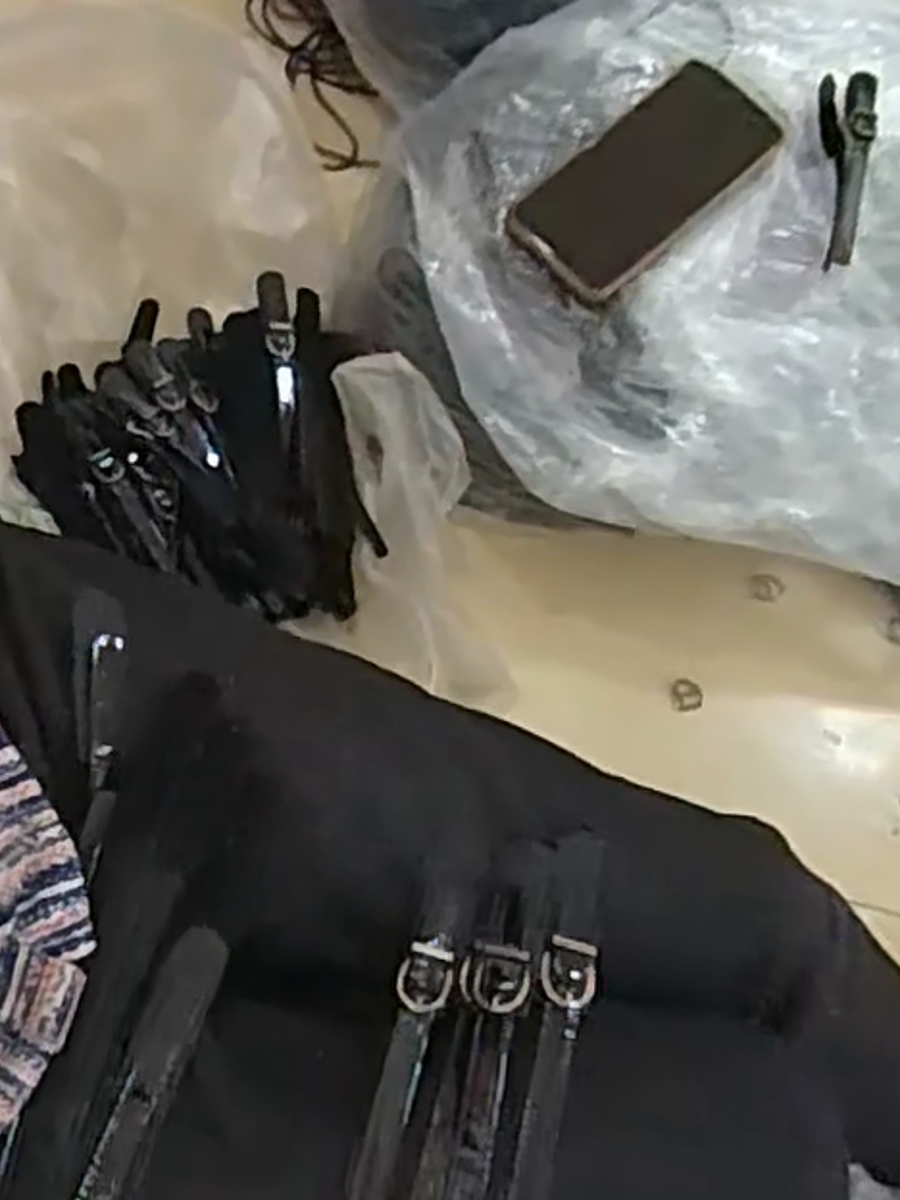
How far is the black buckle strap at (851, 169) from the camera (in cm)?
70.6
